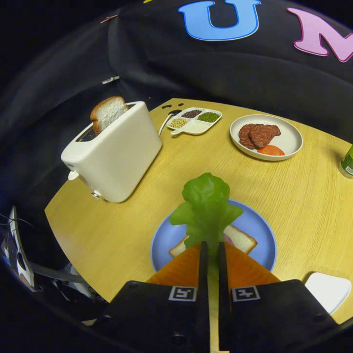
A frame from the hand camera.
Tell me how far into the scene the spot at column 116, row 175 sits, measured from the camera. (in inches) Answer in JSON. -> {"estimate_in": 12.1}
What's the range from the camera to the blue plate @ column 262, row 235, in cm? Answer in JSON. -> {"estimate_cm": 21.3}
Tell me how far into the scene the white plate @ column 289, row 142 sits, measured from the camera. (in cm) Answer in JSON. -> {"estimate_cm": 34.3}
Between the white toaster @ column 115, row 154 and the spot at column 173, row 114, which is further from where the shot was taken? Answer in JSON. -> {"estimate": "spot at column 173, row 114"}
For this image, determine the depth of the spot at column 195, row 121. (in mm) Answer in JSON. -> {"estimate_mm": 469}
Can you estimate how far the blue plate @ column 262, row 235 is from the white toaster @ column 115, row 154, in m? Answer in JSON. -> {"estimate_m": 0.308}
